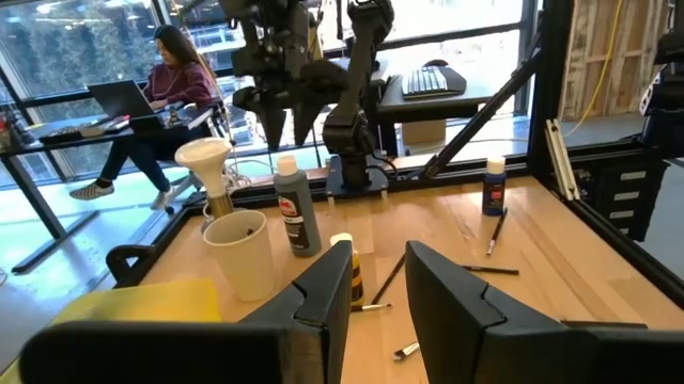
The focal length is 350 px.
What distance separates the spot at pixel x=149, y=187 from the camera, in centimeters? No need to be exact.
324 cm
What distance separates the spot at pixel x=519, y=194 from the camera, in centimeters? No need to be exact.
63 cm
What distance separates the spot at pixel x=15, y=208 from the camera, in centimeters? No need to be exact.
312 cm
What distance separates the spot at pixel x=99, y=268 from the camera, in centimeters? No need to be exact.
218 cm
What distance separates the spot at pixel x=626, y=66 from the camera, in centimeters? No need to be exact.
292 cm
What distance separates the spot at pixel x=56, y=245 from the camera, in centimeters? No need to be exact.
252 cm
